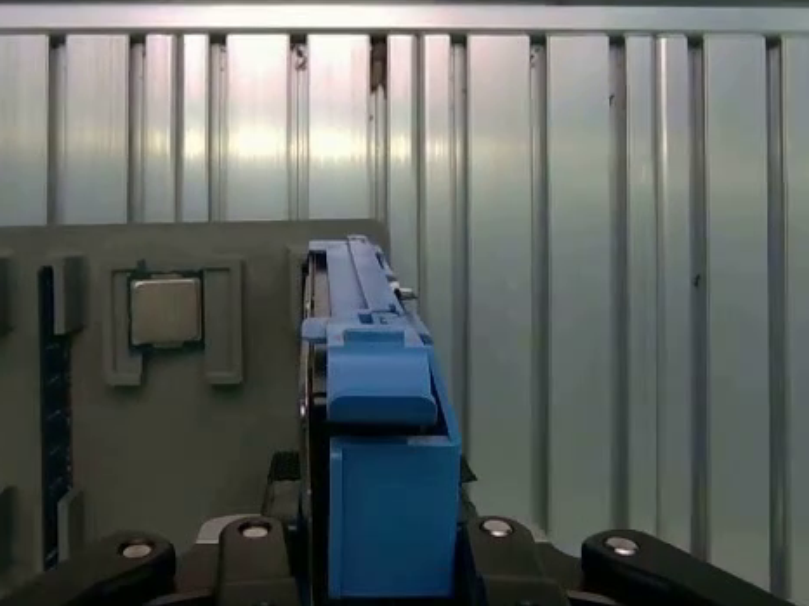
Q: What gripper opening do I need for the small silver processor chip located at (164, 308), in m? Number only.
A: 0.032
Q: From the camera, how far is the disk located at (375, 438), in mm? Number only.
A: 114
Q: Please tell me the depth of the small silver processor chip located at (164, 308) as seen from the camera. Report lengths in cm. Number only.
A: 32.1
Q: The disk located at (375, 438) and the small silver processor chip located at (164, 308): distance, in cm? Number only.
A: 22.2
